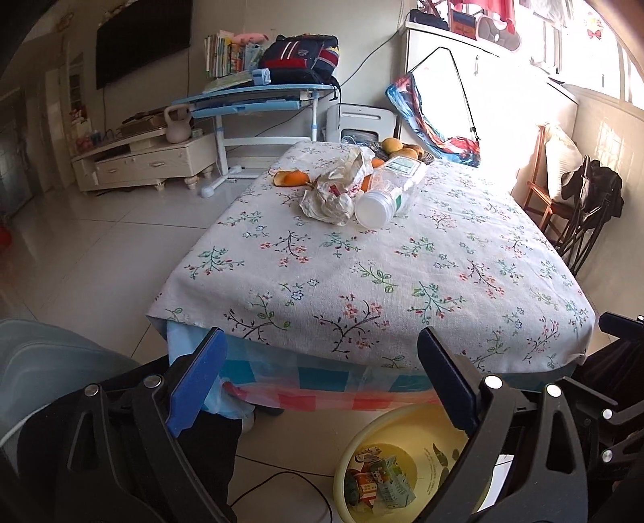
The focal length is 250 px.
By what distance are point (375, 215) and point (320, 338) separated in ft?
0.44

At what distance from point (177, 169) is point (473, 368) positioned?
1614 millimetres

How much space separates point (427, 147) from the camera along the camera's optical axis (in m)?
1.10

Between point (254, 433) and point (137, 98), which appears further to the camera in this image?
point (137, 98)

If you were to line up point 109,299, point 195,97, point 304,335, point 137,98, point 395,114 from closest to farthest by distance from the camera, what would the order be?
point 304,335 < point 109,299 < point 195,97 < point 395,114 < point 137,98

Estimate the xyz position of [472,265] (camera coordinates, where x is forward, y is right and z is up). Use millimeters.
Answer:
(228, 161, -4)

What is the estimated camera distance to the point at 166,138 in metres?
1.22

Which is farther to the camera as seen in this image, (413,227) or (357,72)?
(357,72)

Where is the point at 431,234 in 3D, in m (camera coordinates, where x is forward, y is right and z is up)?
(0.271, 0.130, 0.032)

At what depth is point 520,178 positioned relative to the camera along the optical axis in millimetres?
1080

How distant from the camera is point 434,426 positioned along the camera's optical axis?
0.29 metres

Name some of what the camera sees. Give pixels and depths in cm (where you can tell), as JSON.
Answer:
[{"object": "yellow basin", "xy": [362, 442]}, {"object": "tabletop", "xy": [362, 273], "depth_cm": 21.3}]

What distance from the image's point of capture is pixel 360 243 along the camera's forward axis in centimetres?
24.9

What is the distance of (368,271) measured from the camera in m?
0.22

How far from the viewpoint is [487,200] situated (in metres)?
0.37

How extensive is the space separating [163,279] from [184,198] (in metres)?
0.68

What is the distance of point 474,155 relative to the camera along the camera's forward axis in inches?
40.76

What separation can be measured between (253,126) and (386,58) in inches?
36.38
